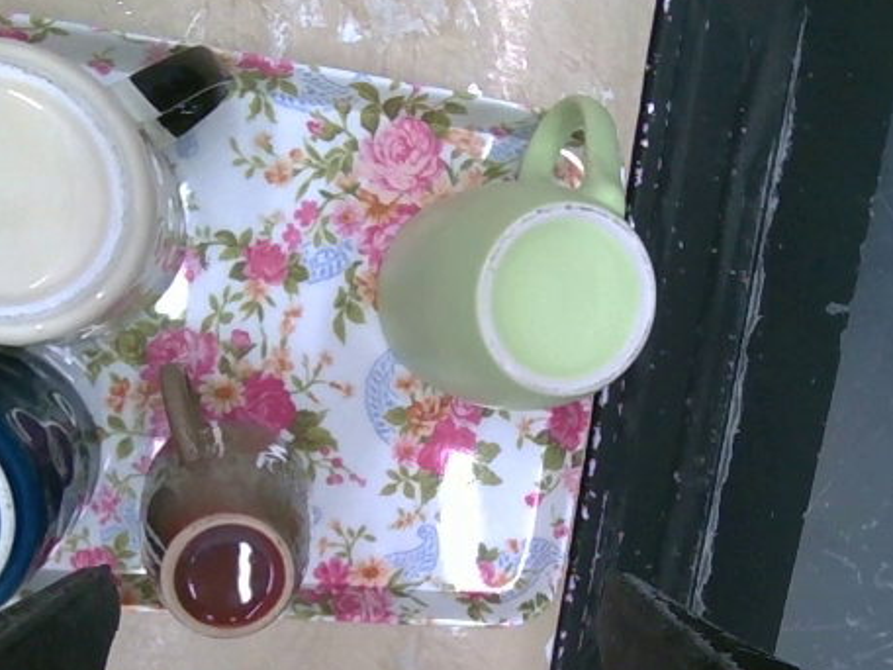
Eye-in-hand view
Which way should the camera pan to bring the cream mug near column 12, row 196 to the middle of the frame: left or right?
left
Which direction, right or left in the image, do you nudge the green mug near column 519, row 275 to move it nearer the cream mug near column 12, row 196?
left
